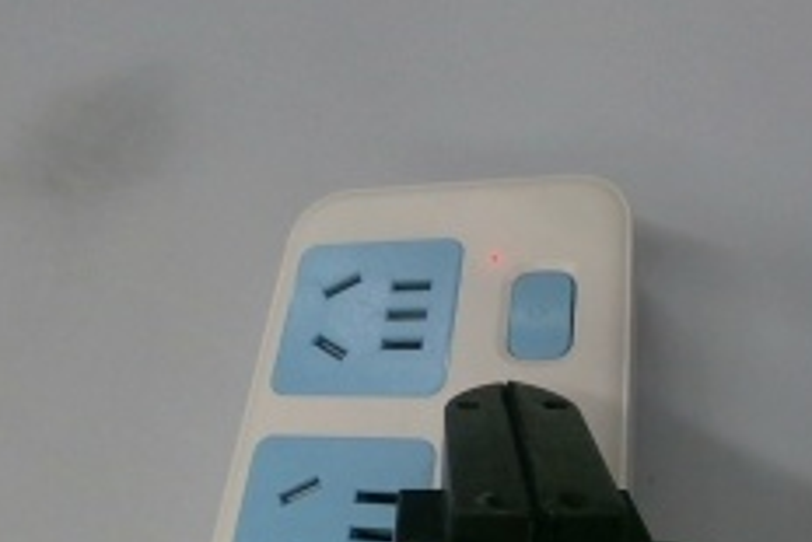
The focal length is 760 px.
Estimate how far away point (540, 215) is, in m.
0.14
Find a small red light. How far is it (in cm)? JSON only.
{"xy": [498, 257], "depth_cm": 14.2}
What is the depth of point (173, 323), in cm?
19.4
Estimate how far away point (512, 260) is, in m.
0.14
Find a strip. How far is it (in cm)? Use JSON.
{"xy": [365, 319], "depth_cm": 14.4}
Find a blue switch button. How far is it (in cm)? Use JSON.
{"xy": [544, 312], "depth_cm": 13.5}
